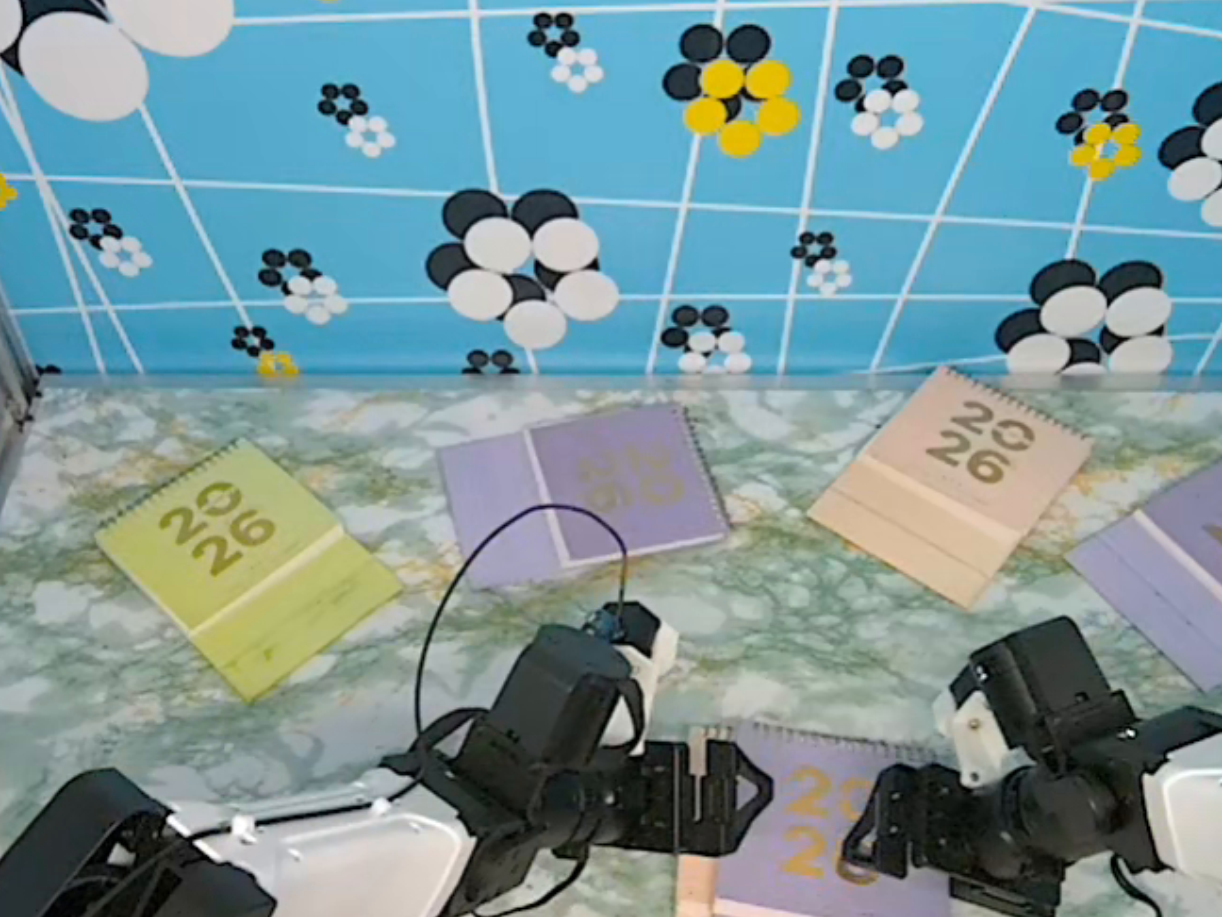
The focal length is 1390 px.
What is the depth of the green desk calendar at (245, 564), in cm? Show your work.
Opposite edges: (181, 628), (309, 500)
True span ≈ 14.3 cm
Apparent span = sqrt((309 - 181)^2 + (628 - 500)^2) = 181 px
Distance = focal length * true span / apparent span = 1390 * 14.3 / 181 = 109.8 cm
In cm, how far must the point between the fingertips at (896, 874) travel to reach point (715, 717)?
17.2
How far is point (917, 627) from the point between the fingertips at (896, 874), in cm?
22.1
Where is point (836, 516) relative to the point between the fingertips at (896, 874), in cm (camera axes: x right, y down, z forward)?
0.0, -23.6, 22.3
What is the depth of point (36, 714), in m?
1.03
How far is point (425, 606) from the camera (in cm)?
108.3
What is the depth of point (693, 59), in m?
1.03
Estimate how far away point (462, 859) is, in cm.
65.8
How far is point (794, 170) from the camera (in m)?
1.10
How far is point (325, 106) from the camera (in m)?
1.06
